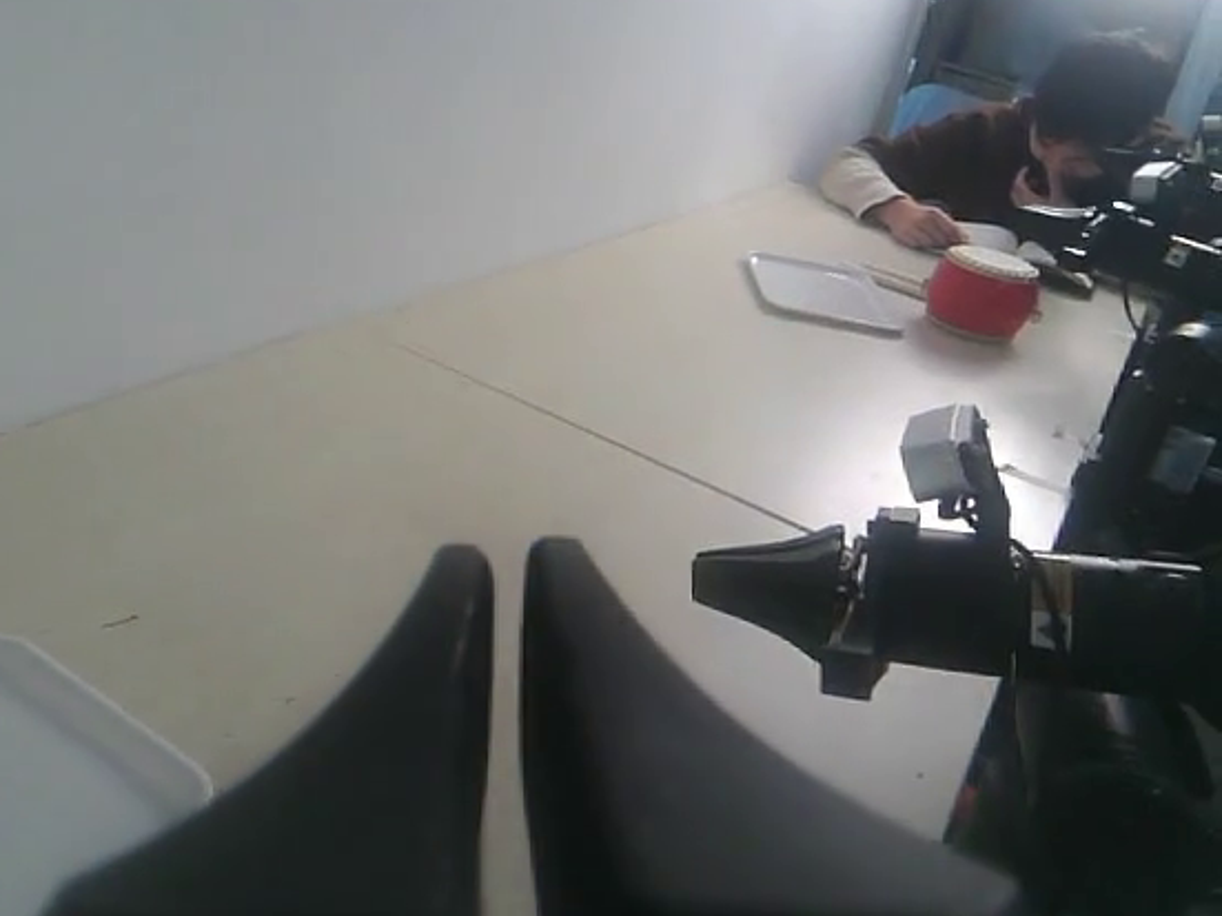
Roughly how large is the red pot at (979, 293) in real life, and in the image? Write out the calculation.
Physical size ~ 11.8 cm
Opposite edges: (971, 338), (994, 249)
Size in pixels = sqrt((994 - 971)**2 + (338 - 249)**2) = 92 px
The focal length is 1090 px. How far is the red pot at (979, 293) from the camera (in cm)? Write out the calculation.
Depth = focal length * physical size / size in pixels = 1090 * 11.8 / 92 = 139.8 cm
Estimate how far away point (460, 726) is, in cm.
7.8
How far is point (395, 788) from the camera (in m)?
0.068
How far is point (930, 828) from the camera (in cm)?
62.7
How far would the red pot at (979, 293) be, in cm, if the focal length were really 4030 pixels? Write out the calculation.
Depth = focal length * physical size / size in pixels = 4030 * 11.8 / 92 = 516.9 cm
